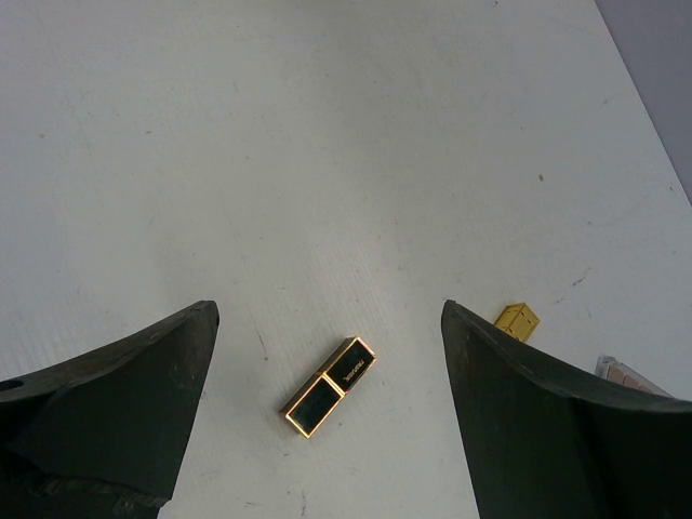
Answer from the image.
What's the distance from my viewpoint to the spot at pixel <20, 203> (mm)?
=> 268
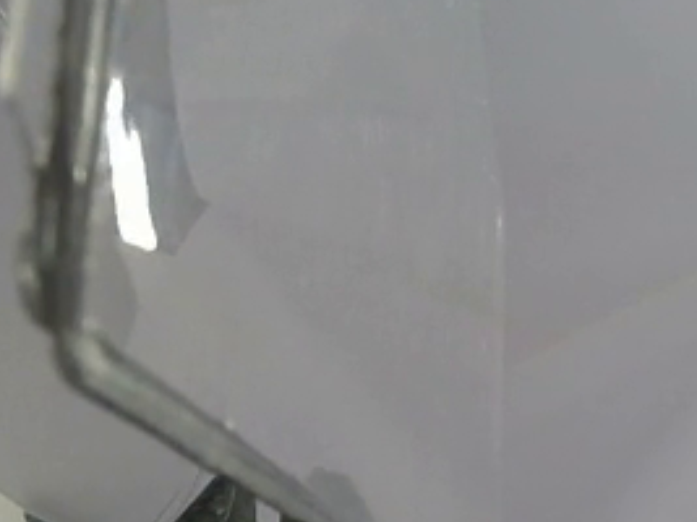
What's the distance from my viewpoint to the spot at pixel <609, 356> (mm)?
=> 1054
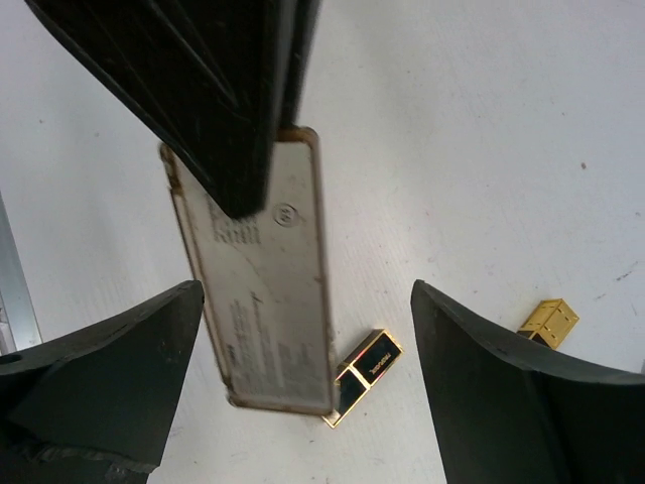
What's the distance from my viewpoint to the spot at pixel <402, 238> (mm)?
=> 327
